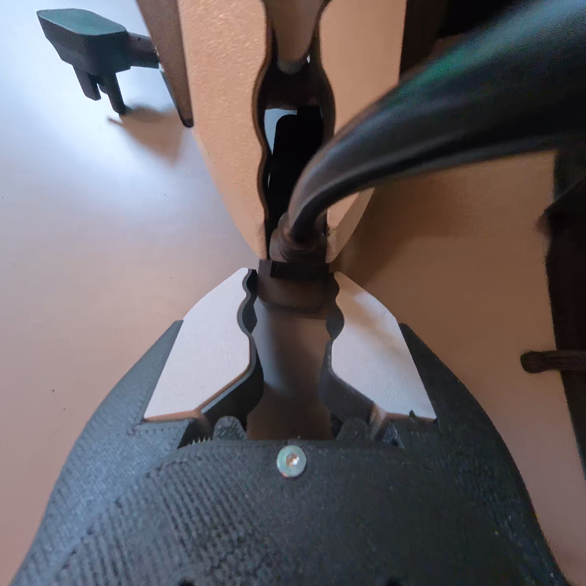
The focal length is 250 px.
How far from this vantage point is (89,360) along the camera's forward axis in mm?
140

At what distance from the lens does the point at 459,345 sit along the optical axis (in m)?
0.153

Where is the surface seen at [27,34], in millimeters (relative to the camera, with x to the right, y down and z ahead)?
(-193, -188, 179)

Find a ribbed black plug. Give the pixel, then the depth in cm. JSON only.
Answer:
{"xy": [293, 273], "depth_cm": 11.7}

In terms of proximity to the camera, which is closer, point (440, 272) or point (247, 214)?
point (247, 214)

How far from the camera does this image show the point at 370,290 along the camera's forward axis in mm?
157

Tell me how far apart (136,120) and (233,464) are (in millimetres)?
219

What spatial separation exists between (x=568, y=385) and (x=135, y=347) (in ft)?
0.858

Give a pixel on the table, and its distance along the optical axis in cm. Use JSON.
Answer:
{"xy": [79, 253], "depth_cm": 15.1}

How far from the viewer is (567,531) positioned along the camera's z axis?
5.35 inches

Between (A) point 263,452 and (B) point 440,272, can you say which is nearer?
(A) point 263,452

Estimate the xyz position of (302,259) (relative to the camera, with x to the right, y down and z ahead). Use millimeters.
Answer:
(4, -14, 104)

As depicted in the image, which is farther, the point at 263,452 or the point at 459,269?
the point at 459,269

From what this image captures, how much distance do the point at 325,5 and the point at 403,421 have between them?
0.402 ft

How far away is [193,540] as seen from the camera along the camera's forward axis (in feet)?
0.131

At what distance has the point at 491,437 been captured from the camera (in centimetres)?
5.8

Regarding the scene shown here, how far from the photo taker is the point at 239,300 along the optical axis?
0.338ft

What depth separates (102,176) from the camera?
0.161 m

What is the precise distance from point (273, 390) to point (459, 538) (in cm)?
11.0
